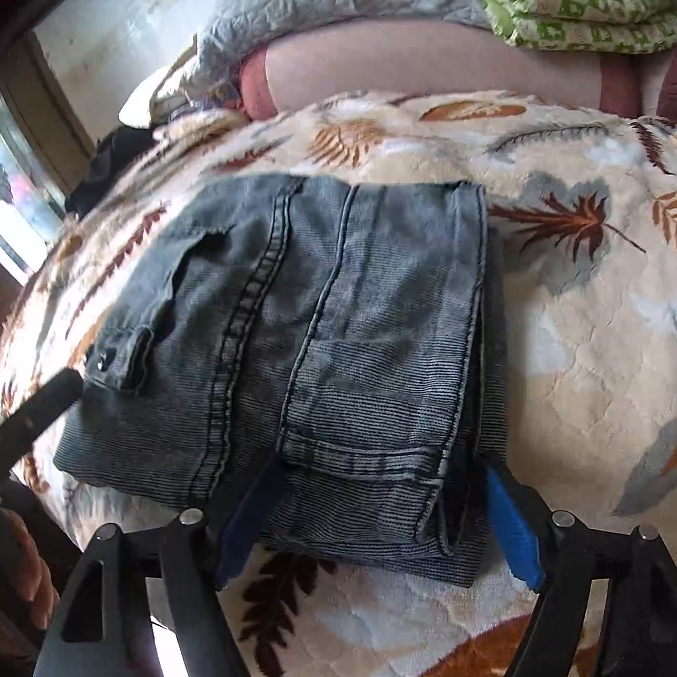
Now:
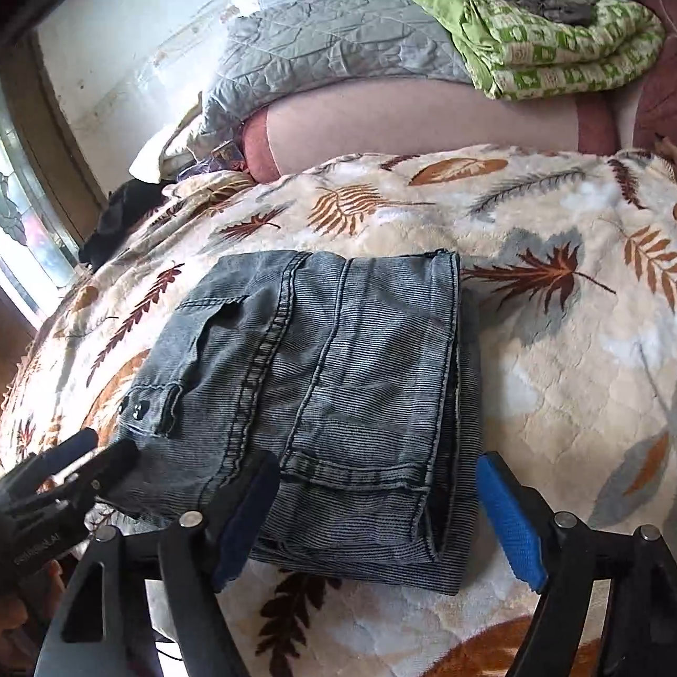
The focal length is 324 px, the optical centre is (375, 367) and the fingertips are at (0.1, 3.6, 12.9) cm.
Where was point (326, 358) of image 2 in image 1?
[326, 303]
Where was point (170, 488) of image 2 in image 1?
[143, 459]
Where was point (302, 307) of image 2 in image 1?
[298, 240]
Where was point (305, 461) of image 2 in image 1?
[302, 445]
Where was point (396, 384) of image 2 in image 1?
[411, 338]
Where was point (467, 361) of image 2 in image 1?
[492, 309]
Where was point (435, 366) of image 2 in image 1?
[459, 316]
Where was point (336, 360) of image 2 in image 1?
[338, 307]
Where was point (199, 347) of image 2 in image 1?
[175, 284]
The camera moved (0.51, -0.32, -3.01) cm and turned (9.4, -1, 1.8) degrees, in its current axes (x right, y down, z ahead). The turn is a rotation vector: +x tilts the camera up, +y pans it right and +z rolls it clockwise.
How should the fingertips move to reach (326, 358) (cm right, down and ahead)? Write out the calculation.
In image 1: (326, 303)
Lens distortion: small
Corrected for the turn = (326, 303) rotated by (-9.4, 1, -1.8) degrees = (331, 358)
Parallax in x = 331 − 326 = 5 px, too small to triangulate
Depth ≈ 17.2 cm
Right of the camera = (x − centre x) × depth / focal length = (326 − 375) × 17.2 / 324 = -2.6 cm
Down from the camera = (y − centre y) × depth / focal length = (358 − 367) × 17.2 / 324 = -0.5 cm
From the fingertips = (right, down, depth) − fingertips = (-2.6, -0.5, 17.2) − (0.1, 3.6, 12.9) = (-2.7, -4.1, 4.3) cm
Would the fingertips close on that exact spot? no
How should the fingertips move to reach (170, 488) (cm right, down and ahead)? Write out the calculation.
In image 1: (143, 459)
Lens distortion: too large to triangulate
Depth ≈ 12.8 cm
Right of the camera ≈ -10.1 cm
Down from the camera ≈ 5.9 cm
From the fingertips = (right, down, depth) − fingertips = (-10.1, 5.9, 12.8) − (0.1, 3.6, 12.9) = (-10.2, 2.3, -0.1) cm
Would the fingertips close on that exact spot? no
